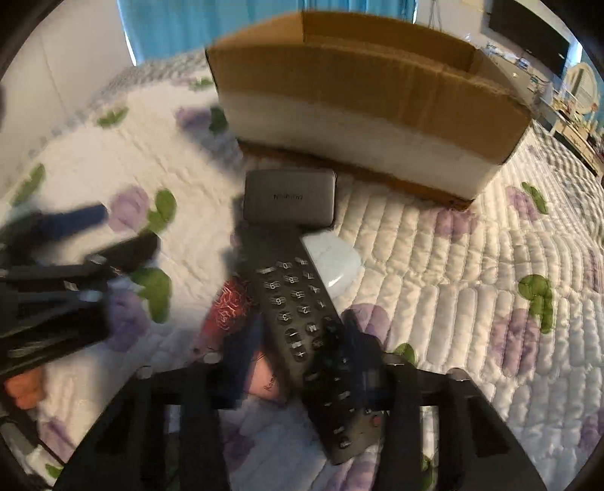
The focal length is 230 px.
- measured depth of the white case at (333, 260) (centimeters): 15
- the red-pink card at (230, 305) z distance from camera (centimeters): 14
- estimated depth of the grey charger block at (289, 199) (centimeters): 15
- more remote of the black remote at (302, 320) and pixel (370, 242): pixel (370, 242)
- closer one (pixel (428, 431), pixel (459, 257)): pixel (428, 431)
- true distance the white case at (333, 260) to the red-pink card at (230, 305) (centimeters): 7
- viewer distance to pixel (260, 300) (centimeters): 12
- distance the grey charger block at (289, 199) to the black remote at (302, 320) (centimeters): 8
